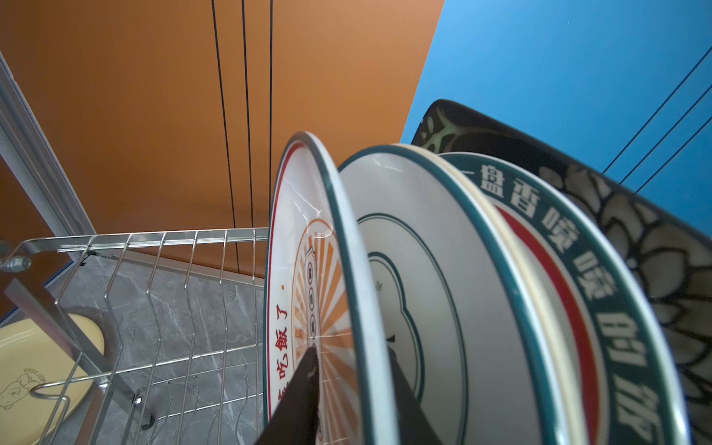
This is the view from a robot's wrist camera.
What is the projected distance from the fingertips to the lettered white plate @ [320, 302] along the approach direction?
0.046 metres.
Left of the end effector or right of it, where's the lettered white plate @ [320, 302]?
Left.
